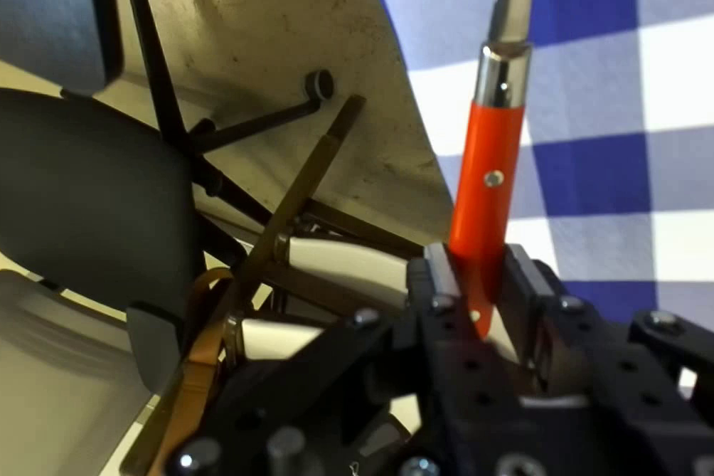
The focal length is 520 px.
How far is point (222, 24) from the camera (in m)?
1.215
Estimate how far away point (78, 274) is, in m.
1.140
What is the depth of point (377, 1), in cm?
105.7
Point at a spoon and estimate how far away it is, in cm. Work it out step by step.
Location: (496, 135)
Endpoints: (464, 144), (518, 152)
Apparent span = sqrt((518 - 464)^2 + (152 - 144)^2) = 55 px
True span ≈ 1.5 cm
Distance from the camera = focal length * true span / apparent span = 520 * 1.5 / 55 = 14.2 cm
